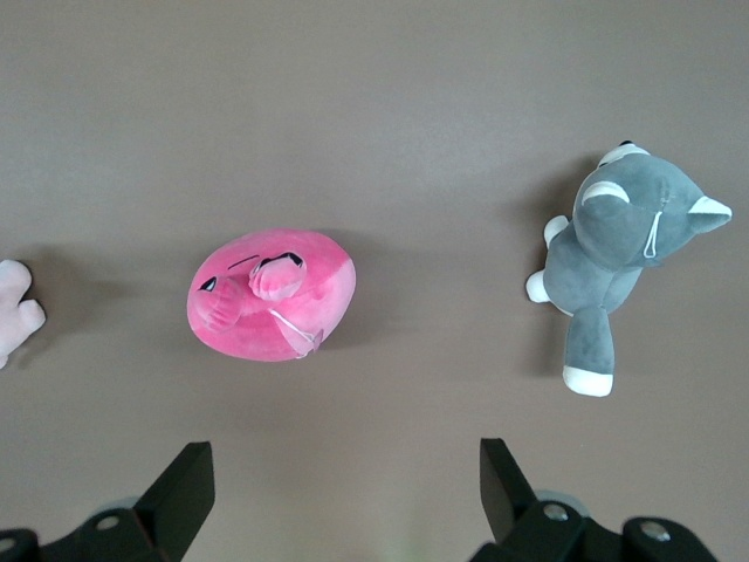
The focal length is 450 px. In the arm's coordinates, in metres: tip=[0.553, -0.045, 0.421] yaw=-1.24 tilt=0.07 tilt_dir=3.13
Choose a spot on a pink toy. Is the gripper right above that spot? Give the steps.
Pink toy: at (272, 293)
Spot straight below the gripper: (373, 270)
Offset right in the image ≈ -0.085 m
Offset up in the image ≈ 0.009 m (measured in the arm's xy plane; from this camera angle, the point appears below the landing spot)
Image right, in the arm's axes = (cos(yaw), sin(yaw)) = (cos(-1.24), sin(-1.24)) = (0.325, -0.946)
Image up, in the arm's axes = (-sin(yaw), cos(yaw)) = (0.946, 0.325)
Move = offset right · image right + offset up · image up = -0.085 · (0.325, -0.946) + 0.009 · (0.946, 0.325) = (-0.019, 0.083) m
New position = tip + move = (0.553, -0.045) + (-0.019, 0.083) = (0.534, 0.038) m
Length of the move = √((-0.019)² + 0.083²) = 0.085 m
Lined up (within 0.02 m)? 0.085 ≥ 0.02, so no
